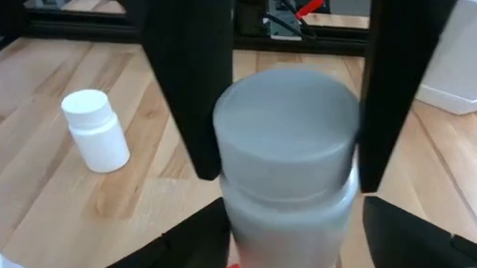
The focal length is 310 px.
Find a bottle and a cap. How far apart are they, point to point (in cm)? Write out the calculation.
Bottle: at (96, 130), depth: about 26.5 cm
Cap: at (85, 105), depth: about 25.9 cm
Offset across the image: about 2.1 cm
Depth offset = 26.5 - 25.9 = 0.6 cm
Distance = sqrt(offset across the image^2 + depth offset^2) = sqrt(2.1^2 + 0.6^2) = 2.2 cm
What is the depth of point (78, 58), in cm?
44.7
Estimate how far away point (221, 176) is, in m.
0.08
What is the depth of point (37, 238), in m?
0.24
